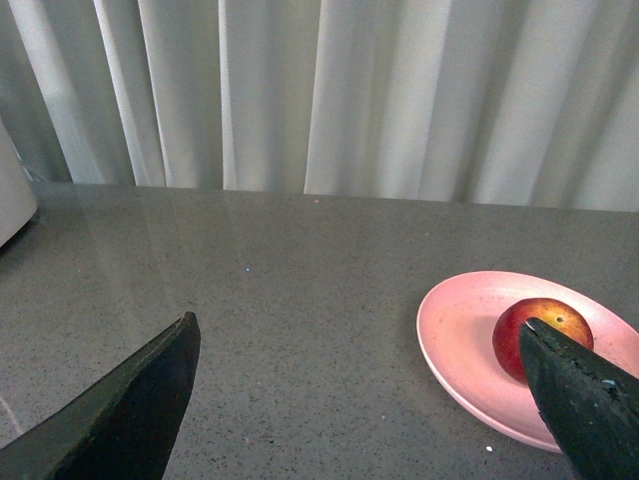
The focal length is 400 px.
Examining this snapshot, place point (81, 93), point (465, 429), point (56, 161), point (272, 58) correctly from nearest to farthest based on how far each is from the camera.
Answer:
point (465, 429)
point (272, 58)
point (81, 93)
point (56, 161)

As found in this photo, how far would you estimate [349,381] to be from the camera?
37.7cm

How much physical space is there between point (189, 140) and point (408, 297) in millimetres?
475

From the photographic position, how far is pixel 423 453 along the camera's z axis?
317mm

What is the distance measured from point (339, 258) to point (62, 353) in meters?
0.342

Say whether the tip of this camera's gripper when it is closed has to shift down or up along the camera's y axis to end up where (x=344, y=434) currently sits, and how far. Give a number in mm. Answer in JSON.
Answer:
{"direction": "down", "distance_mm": 136}

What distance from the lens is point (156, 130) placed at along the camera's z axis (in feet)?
2.308

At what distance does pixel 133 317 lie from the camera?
1.489 ft

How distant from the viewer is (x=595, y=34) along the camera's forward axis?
0.558 meters

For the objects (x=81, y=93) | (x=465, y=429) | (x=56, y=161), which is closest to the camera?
(x=465, y=429)

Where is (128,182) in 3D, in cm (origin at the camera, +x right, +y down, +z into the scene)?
(-38.0, -12.6, 79.1)

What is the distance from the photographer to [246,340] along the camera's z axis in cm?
42.1

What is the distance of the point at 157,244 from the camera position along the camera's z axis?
23.34 inches

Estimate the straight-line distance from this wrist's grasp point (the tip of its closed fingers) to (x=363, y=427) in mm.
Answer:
271

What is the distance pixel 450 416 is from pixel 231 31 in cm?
56.8

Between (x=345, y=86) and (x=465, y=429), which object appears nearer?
(x=465, y=429)

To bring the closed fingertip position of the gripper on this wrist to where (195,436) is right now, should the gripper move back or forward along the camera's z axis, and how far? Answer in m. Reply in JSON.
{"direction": "forward", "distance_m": 0.226}

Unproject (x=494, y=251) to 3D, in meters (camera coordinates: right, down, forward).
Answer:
(0.253, 0.008, 0.572)

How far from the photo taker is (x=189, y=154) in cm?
72.0

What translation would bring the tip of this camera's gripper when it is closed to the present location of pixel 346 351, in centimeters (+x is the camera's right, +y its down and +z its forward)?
(2.0, 8.7, 30.7)

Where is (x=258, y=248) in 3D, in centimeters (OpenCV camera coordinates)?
(-8.8, 0.4, 58.0)

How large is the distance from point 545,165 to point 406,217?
251 mm

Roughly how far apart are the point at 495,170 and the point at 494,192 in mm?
42

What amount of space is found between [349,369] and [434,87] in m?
0.438

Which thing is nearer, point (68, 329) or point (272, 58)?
point (68, 329)

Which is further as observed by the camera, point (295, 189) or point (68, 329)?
point (295, 189)

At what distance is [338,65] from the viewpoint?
1.966 ft
